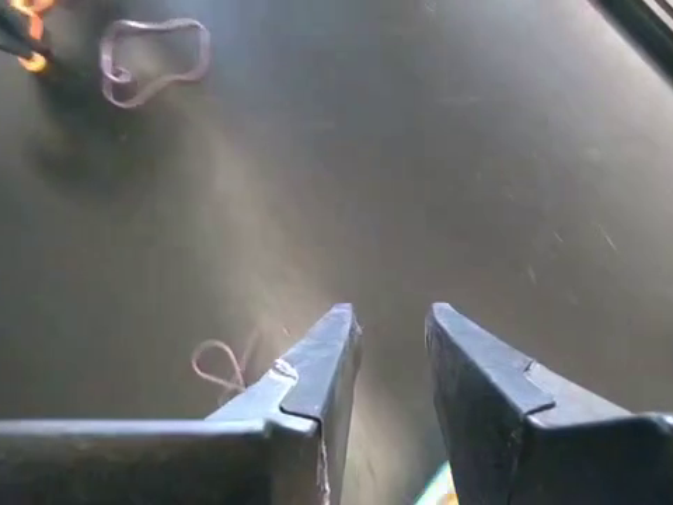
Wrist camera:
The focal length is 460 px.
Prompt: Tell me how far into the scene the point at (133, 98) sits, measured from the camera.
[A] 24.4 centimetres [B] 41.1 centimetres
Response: B

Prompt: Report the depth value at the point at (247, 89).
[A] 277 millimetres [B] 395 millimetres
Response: B

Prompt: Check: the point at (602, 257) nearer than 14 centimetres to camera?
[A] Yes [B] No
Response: B

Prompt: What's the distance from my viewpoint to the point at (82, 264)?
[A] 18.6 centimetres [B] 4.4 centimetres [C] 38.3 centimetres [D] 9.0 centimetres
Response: C

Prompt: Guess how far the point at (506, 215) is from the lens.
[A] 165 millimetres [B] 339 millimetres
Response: B

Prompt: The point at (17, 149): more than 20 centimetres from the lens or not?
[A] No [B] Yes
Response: B

